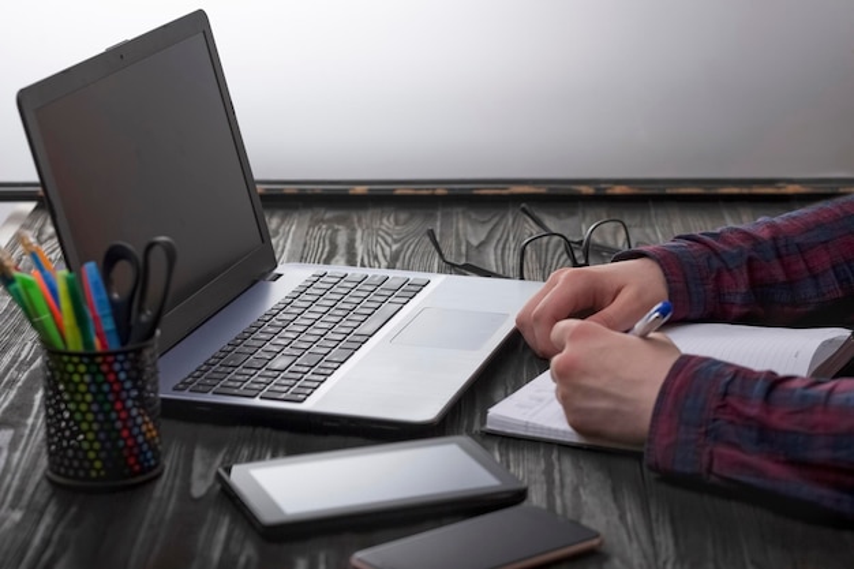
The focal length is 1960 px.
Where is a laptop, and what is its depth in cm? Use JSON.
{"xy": [227, 265], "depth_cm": 171.6}
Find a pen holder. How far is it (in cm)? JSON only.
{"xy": [102, 416], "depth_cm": 135.0}
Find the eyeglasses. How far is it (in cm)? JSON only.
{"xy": [569, 244], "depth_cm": 184.7}
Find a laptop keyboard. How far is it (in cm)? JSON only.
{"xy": [304, 337], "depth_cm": 160.2}
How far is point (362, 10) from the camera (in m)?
2.278
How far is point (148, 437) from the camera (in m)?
1.376
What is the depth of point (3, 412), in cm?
151.5
